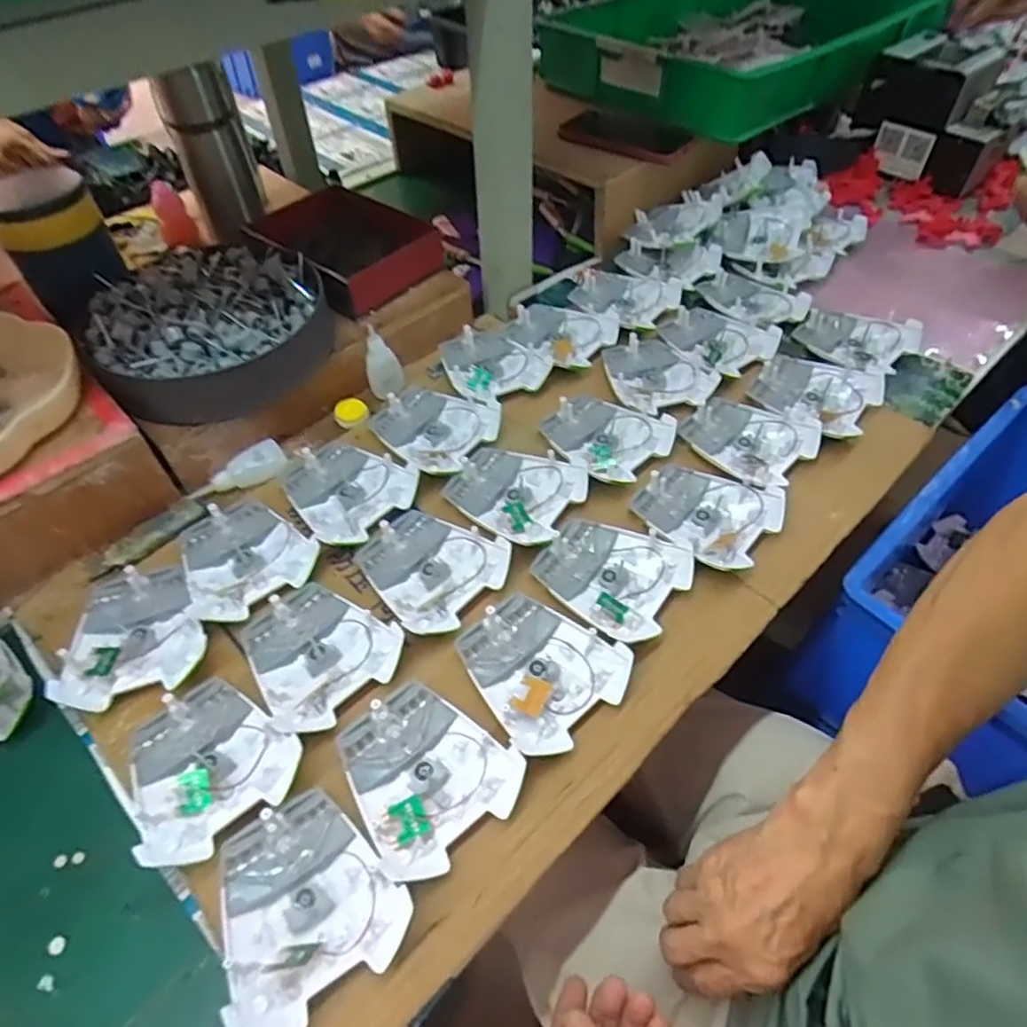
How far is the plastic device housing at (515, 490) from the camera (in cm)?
56.9
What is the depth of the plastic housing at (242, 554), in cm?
53.9
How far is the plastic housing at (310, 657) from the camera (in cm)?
48.2
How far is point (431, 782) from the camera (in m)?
0.420
